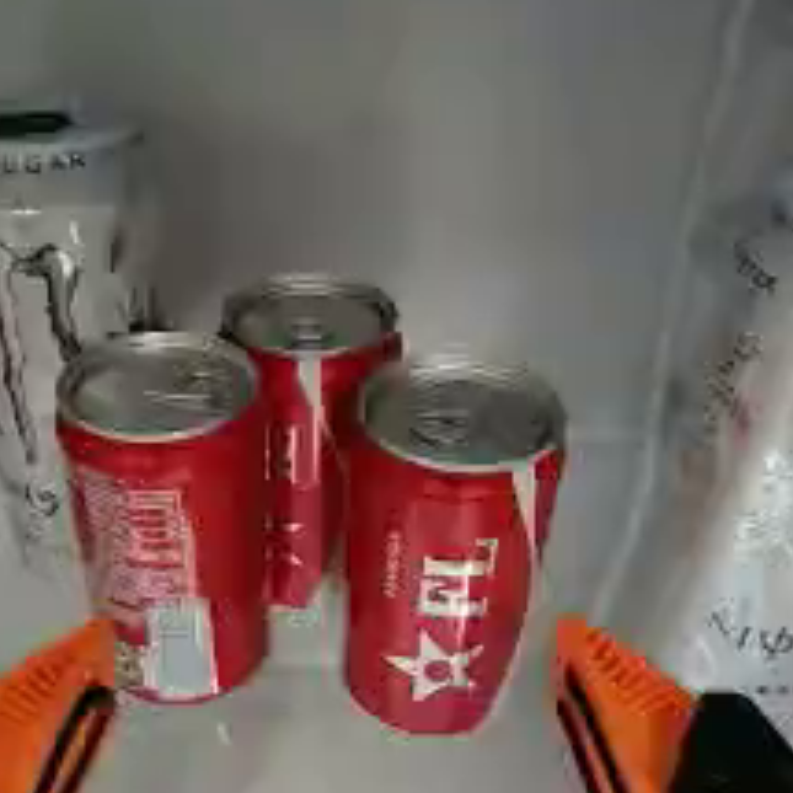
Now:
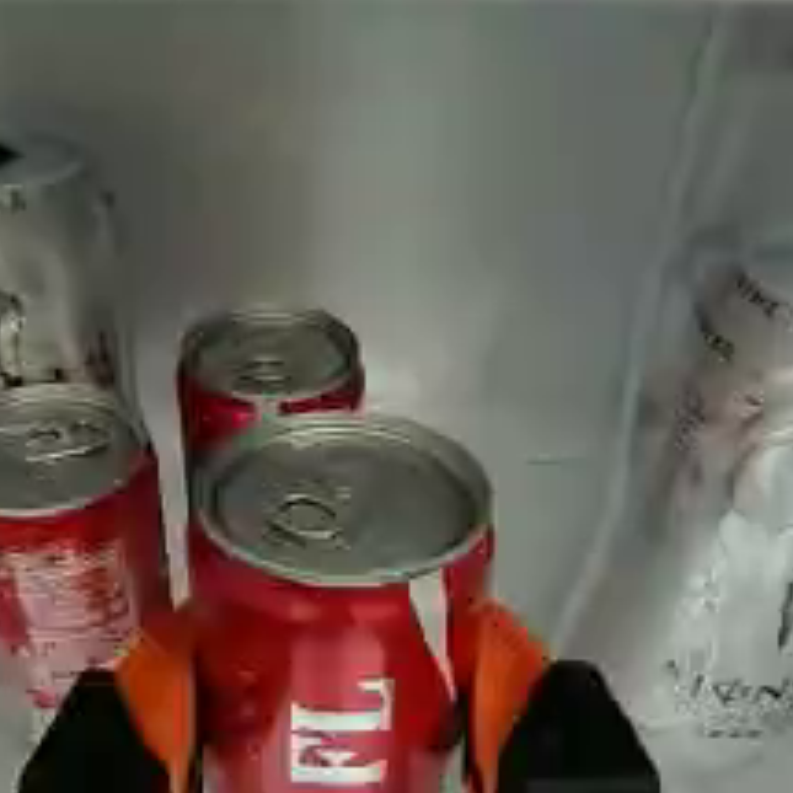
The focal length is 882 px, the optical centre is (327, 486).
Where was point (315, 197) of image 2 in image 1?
[346, 179]
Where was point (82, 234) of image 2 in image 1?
[137, 198]
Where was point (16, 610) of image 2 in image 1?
moved
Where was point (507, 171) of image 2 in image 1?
[534, 151]
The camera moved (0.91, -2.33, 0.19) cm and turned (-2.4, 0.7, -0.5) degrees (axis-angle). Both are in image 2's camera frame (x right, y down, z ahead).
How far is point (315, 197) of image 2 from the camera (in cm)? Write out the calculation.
In image 1: (346, 179)
Lens distortion: small
Corrected for the turn = (346, 179) rotated by (2.4, -0.7, 0.5) degrees = (338, 137)
Parallax in y = 137 - 197 = -60 px
Pixels from centre = 137 - 486 = -349 px
Depth = (focal length × move down - pixels from centre × move ahead) / parallax = (882 × (-2.33) - (-349) × 0.19) / (-60) = (-2055.06 - (-66.31)) / (-60) = -1988.75 / (-60) = 33.1 cm
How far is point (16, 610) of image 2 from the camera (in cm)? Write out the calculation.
In image 1: it moved, so can't triangulate
Estimated depth ≈ 22.6 cm
